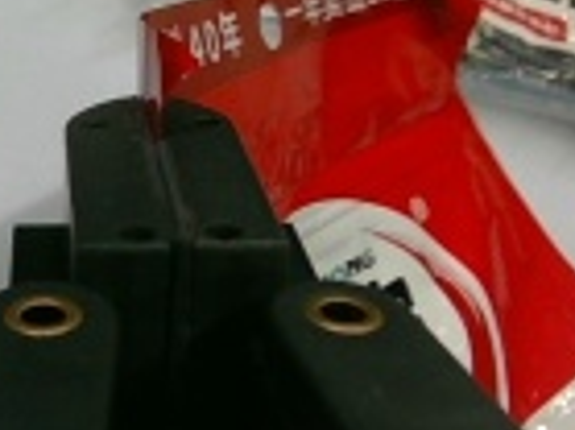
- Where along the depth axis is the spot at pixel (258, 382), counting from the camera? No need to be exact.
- The depth of the spot at pixel (258, 382) is 9 cm.
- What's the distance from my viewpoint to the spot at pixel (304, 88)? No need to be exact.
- The distance between the camera and the spot at pixel (304, 88) comes out to 17 cm.
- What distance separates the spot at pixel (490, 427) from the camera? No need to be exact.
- Along the camera's viewing axis, the spot at pixel (490, 427) is 7 cm out.
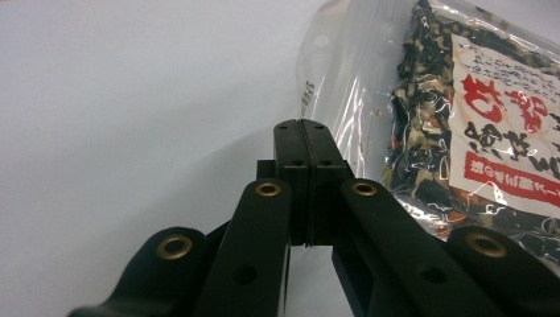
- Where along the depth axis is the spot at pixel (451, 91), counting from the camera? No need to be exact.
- The depth of the spot at pixel (451, 91) is 14 cm.
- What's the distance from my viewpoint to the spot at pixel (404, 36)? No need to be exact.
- The distance between the camera and the spot at pixel (404, 36) comes out to 15 cm.
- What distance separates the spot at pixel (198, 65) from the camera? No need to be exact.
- Along the camera's viewing axis, the spot at pixel (198, 65) is 13 cm out.
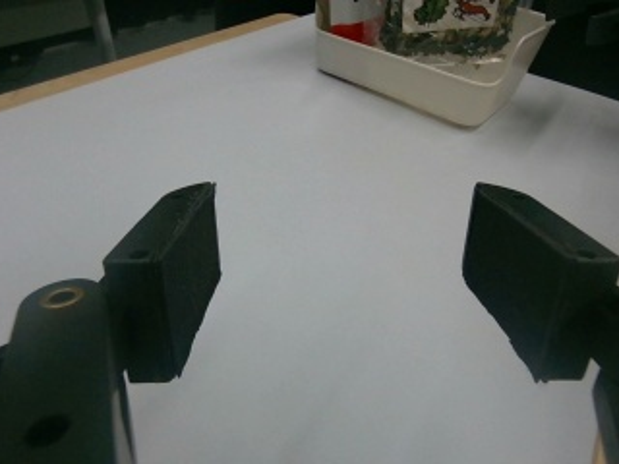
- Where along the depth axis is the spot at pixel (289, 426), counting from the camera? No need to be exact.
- The depth of the spot at pixel (289, 426) is 20 cm.
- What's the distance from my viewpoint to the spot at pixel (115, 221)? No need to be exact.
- The distance between the camera and the spot at pixel (115, 221) comes out to 29 cm.
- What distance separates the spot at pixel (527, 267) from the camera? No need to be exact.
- Along the camera's viewing axis, the spot at pixel (527, 267) is 8 cm out.
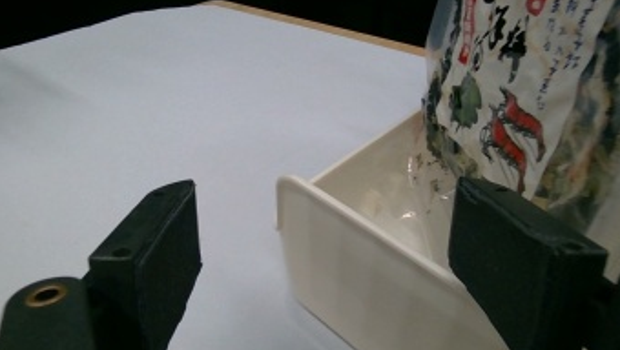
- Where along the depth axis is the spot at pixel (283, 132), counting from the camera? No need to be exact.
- The depth of the spot at pixel (283, 132) is 34 cm.
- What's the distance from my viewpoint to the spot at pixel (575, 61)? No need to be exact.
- The distance between the camera and the spot at pixel (575, 61) comes out to 12 cm.
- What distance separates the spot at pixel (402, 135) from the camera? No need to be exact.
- Along the camera's viewing axis, the spot at pixel (402, 135) is 26 cm out.
